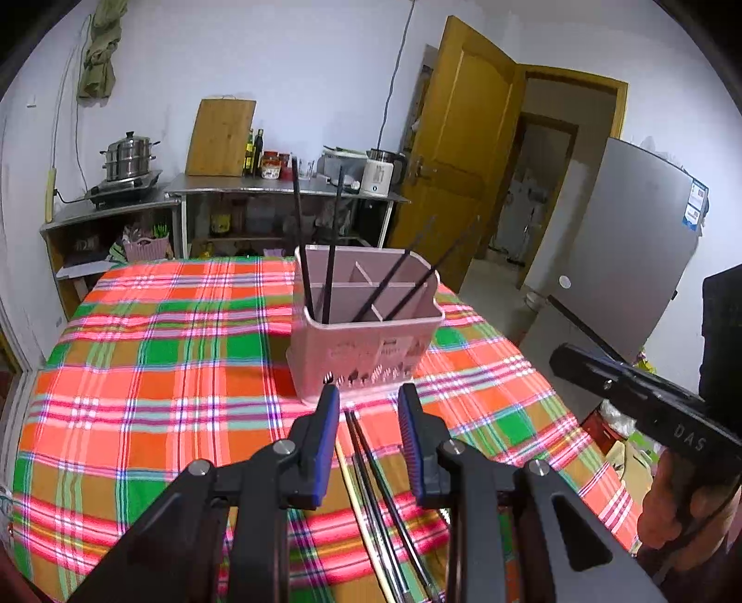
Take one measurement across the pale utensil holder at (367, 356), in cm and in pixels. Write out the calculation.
Physical size ≈ 17.5 cm
Opposite edges: (361, 401), (370, 248)
Size in pixels = √((370 - 361)² + (401 - 248)²) = 153 px
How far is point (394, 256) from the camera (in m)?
0.33
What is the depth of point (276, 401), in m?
0.28
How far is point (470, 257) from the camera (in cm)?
213.2
